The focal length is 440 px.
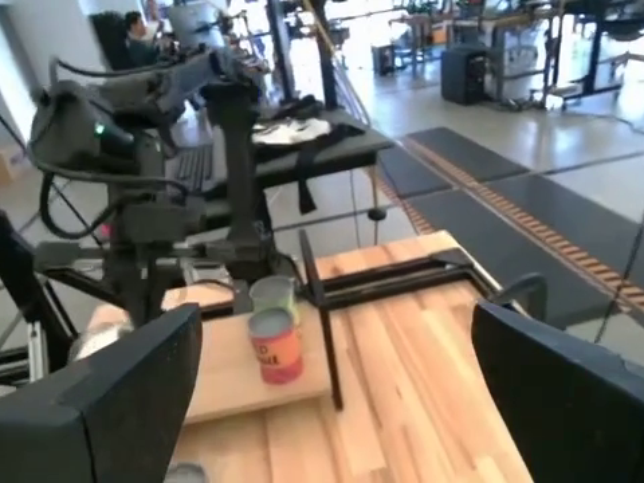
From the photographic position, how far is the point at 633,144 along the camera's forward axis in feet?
11.70

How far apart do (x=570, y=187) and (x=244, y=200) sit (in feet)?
9.91

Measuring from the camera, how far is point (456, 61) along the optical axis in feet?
16.80

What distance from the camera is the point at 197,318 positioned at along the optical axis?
0.10 meters

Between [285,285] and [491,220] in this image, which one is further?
[491,220]

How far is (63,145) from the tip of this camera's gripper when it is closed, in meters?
0.34

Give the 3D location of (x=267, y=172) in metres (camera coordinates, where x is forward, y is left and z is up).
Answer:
(1.086, 0.137, 0.172)

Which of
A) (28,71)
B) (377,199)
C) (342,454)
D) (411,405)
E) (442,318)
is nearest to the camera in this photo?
(342,454)

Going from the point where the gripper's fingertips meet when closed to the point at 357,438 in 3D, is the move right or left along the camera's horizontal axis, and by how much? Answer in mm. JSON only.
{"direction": "right", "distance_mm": 39}

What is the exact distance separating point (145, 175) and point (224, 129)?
0.27 metres

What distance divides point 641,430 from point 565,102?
5.49 metres

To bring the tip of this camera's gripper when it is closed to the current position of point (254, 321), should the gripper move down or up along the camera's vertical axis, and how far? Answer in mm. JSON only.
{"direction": "down", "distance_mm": 88}

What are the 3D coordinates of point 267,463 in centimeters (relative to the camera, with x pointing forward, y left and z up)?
(53.5, 6.8, -27.7)

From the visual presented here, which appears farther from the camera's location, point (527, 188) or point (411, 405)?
point (527, 188)

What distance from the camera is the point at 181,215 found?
384 mm

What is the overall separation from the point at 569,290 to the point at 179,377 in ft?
7.76

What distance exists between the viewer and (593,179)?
3125 mm

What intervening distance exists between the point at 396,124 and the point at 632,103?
2.28m

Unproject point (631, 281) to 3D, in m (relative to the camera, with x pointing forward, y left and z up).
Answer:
(2.120, -1.465, -0.189)

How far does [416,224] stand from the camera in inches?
112.94

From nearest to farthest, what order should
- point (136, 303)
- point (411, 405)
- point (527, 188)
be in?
point (136, 303), point (411, 405), point (527, 188)

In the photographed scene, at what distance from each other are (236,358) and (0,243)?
14.87 inches

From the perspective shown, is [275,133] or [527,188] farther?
[527,188]

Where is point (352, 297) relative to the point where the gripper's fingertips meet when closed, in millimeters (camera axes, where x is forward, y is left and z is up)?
(683, -48, -81)

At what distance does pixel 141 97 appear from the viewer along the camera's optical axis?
1.352 feet

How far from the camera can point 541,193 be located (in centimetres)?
302.1

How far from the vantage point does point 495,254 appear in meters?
2.46
